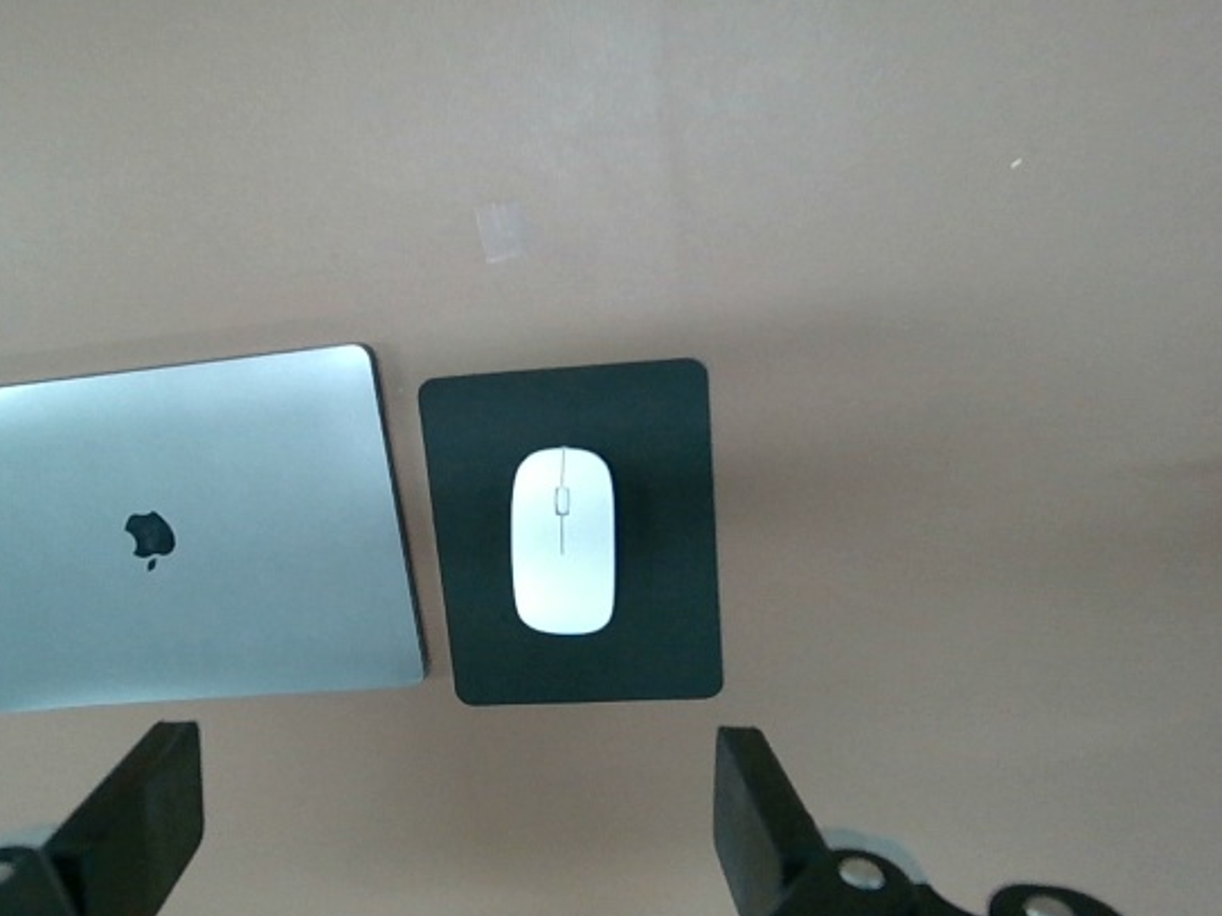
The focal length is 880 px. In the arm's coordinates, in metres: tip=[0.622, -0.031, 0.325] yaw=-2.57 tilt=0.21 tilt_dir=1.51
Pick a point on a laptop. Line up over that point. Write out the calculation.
Laptop: at (158, 521)
Spot straight below the gripper: (570, 377)
Error right in the picture: about -0.247 m
Error up in the picture: about -0.086 m
Picture right, in the arm's axes = (cos(yaw), sin(yaw)) = (cos(-2.57), sin(-2.57)) = (-0.841, -0.541)
Picture up, in the arm's axes = (-sin(yaw), cos(yaw)) = (0.541, -0.841)
Move = error right * picture right + error up * picture up = -0.247 * (-0.841, -0.541) + (-0.086) * (0.541, -0.841) = (0.161, 0.206) m
Goal = tip + move = (0.622, -0.031) + (0.161, 0.206) = (0.783, 0.175) m
Length of the move = sqrt(0.161^2 + 0.206^2) = 0.261 m
Already lined up (within 0.02 m)? 0.261 >= 0.02, so no
